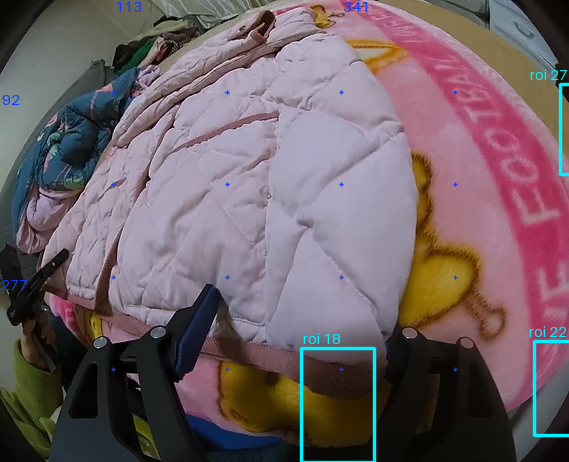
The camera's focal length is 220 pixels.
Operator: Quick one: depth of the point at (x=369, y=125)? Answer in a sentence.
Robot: The depth at the point at (x=369, y=125) is 109 mm.
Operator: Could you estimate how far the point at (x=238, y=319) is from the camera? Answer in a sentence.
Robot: The camera is separated from the point at (x=238, y=319) by 106 mm.
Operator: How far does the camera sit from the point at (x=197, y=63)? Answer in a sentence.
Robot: The depth of the point at (x=197, y=63) is 256 mm.
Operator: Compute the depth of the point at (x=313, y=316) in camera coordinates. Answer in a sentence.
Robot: The depth of the point at (x=313, y=316) is 79 mm.
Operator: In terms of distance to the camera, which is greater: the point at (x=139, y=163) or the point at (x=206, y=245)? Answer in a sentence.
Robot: From the camera's viewpoint, the farther of the point at (x=139, y=163) and the point at (x=206, y=245) is the point at (x=139, y=163).
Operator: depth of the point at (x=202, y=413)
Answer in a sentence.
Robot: The point at (x=202, y=413) lies at roughly 120 mm from the camera.
